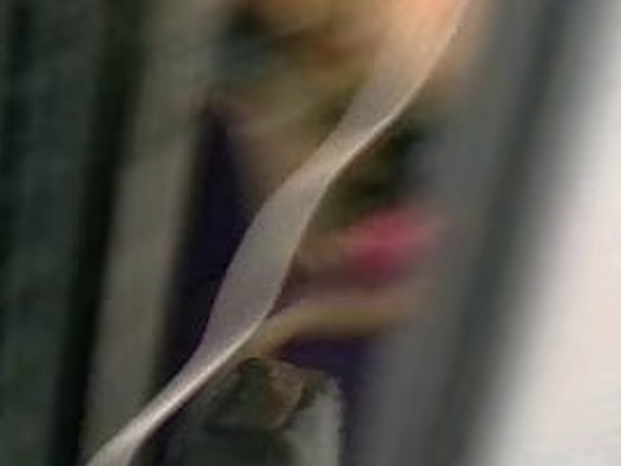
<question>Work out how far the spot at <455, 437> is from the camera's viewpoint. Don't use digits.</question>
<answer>Eighty-three centimetres.</answer>
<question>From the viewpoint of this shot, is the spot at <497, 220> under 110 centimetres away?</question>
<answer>Yes.</answer>
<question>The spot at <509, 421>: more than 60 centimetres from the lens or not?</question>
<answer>Yes.</answer>
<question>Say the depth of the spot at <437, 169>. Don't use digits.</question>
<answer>Eighty-four centimetres.</answer>
